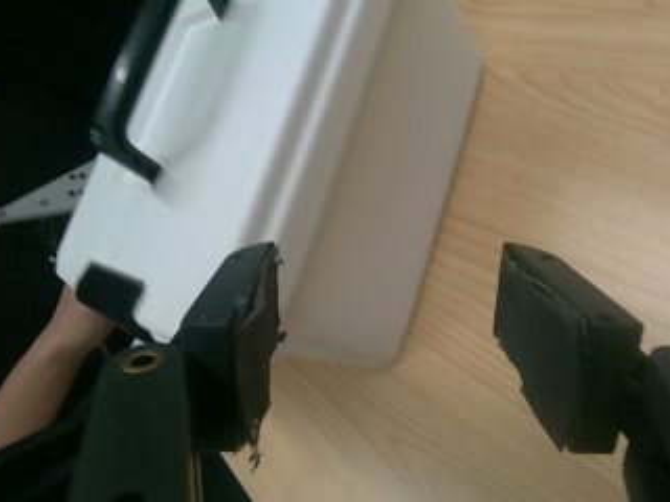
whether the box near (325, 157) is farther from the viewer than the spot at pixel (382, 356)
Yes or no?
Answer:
no
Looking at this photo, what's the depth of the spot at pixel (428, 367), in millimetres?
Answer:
263 millimetres
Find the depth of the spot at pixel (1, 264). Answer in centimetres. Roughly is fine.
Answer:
107 centimetres
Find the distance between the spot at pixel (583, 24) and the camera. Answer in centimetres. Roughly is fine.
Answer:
27 centimetres
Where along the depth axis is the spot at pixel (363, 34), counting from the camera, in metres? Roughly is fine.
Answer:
0.19 metres
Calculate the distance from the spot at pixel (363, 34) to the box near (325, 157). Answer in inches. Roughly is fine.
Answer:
2 inches
